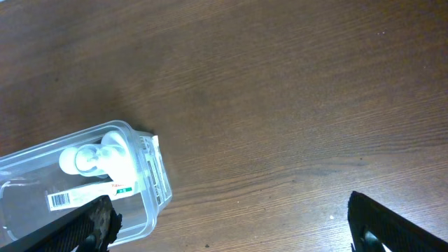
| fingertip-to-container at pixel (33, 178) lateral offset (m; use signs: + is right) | -0.314 |
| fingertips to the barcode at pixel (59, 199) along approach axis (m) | 0.161 |
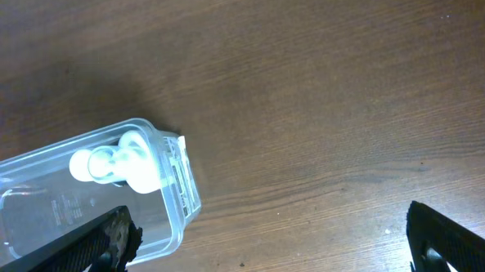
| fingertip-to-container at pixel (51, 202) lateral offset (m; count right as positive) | -0.292 |
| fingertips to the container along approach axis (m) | 0.215 |
